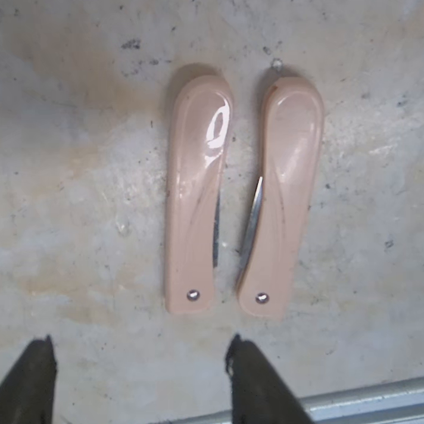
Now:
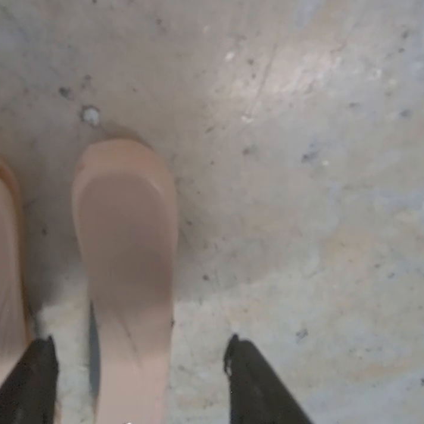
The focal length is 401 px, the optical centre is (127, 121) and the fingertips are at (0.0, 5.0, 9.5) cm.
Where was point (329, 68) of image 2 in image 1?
[416, 47]
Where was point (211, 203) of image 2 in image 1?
[338, 130]
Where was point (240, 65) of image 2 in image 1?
[365, 42]
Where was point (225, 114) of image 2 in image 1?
[354, 70]
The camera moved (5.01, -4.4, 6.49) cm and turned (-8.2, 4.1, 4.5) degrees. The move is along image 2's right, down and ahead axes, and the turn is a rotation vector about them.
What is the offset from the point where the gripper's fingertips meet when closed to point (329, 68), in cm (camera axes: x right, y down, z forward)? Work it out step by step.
In image 1: (416, 47)
Lens distortion: small
Without the rotation = (416, 47) rotated by (8.2, -4.1, -4.5) degrees = (376, -31)
Shift in y = -31 − 68 = -99 px
Pixels from centre = -31 − 121 = -152 px
Depth = (focal length × move down − pixels from centre × move ahead) ÷ shift = (401 × (-4.4) − (-152) × 6.49) ÷ (-99) = (-1764.4 − (-986.48)) ÷ (-99) = -777.92 ÷ (-99) = 7.9 cm
Right of the camera = (x − centre x) × depth ÷ focal length = (329 − 127) × 7.9 ÷ 401 = 4.0 cm
Down from the camera = (y − centre y) × depth ÷ focal length = (68 − 121) × 7.9 ÷ 401 = -1.0 cm
Offset = (right, down, depth) − fingertips = (4.0, -1.0, 7.9) − (0.0, 5.0, 9.5) = (4.0, -6.0, -1.6) cm
Between the fingers? no
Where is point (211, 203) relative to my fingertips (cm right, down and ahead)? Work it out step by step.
In image 1: (338, 130)
Lens distortion: small
Without the rotation = (338, 130) rotated by (8.2, -4.1, -4.5) degrees = (302, 58)
Shift in y = 58 − 203 = -145 px
Pixels from centre = 58 − 121 = -63 px
Depth = (focal length × move down − pixels from centre × move ahead) ÷ shift = (401 × (-4.4) − (-63) × 6.49) ÷ (-145) = (-1764.4 − (-408.87)) ÷ (-145) = -1355.53 ÷ (-145) = 9.3 cm
Right of the camera = (x − centre x) × depth ÷ focal length = (211 − 127) × 9.3 ÷ 401 = 1.9 cm
Down from the camera = (y − centre y) × depth ÷ focal length = (203 − 121) × 9.3 ÷ 401 = 1.9 cm
Offset = (right, down, depth) − fingertips = (1.9, 1.9, 9.3) − (0.0, 5.0, 9.5) = (1.9, -3.1, -0.2) cm
Between the fingers? no
